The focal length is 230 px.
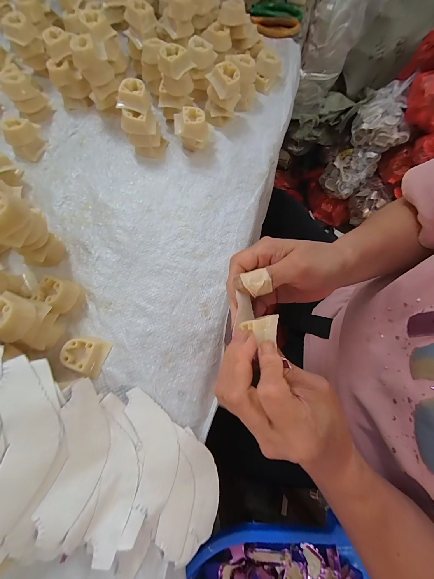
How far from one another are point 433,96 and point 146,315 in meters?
1.20

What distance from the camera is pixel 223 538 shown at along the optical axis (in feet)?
0.87

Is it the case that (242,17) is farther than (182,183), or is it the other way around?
(242,17)

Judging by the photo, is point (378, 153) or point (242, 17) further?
point (378, 153)

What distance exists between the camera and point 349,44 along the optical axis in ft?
2.78

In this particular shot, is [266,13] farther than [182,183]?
Yes

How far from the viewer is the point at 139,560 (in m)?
0.19

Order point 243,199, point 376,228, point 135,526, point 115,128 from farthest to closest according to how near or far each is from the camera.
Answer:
point 115,128
point 243,199
point 376,228
point 135,526

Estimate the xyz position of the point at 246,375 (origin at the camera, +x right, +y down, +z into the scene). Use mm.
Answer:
(20, 58, 152)

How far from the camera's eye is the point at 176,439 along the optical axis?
0.22 meters

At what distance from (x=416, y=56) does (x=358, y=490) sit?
54.82 inches

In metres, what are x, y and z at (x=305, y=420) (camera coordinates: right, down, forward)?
(0.055, 0.081, 0.138)

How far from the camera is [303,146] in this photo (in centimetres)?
109.1

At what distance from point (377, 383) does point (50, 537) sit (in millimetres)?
305

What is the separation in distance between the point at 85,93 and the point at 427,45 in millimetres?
1206

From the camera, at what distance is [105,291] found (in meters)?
0.27

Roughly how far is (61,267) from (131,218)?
0.11 m

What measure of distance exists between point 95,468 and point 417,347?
297 mm

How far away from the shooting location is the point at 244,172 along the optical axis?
13.24 inches

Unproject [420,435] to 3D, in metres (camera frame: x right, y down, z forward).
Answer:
(0.161, 0.115, 0.175)

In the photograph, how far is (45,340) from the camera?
0.779 ft

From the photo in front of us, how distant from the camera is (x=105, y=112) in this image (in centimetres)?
36.9

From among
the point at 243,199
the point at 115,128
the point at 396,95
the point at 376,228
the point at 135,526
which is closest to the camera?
the point at 135,526
